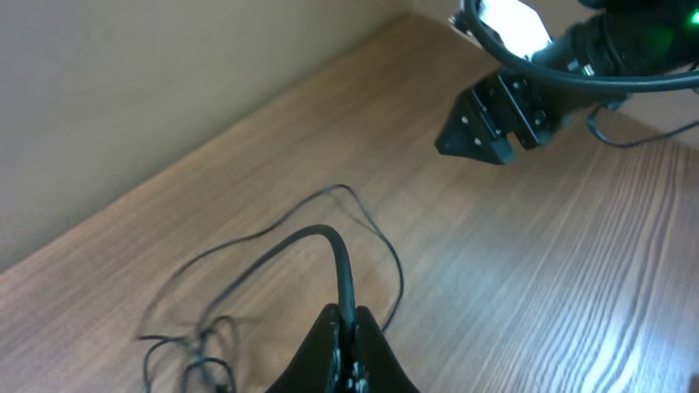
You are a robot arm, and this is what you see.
How far does point (287, 78) lie from the point of view of this shot?
Answer: 649 mm
At what distance from the camera does point (166, 20) appear?
Answer: 413 mm
What depth would a depth sensor at the camera report for point (675, 328)?
Answer: 465 mm
Quick one: depth of point (563, 26)?
Answer: 701 mm
Point (335, 164) is how far from point (675, 328)?
Answer: 516 mm
Could you estimate how far point (335, 164) is from the camera?
Answer: 565 mm
What's the distance between point (615, 252) and point (563, 26)?
Answer: 461 mm
depth check: point (615, 252) beyond point (640, 181)? Reply YES or NO.
Answer: NO
